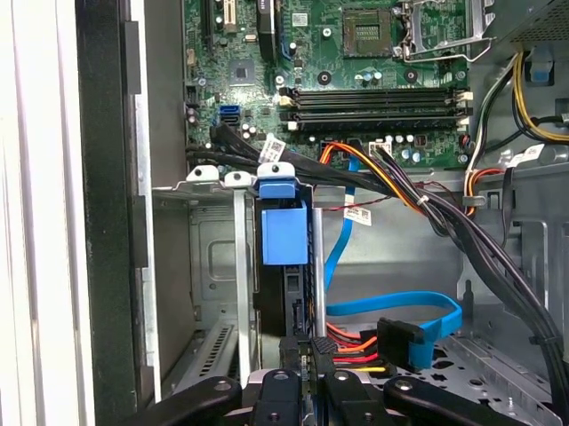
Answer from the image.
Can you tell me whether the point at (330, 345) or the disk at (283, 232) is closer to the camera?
The point at (330, 345)
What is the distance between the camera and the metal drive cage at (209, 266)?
31.9 centimeters
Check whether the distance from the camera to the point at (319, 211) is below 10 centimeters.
No
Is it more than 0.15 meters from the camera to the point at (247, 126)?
Yes
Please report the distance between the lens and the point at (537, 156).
22.7 centimeters
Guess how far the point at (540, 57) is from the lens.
30.3 centimeters
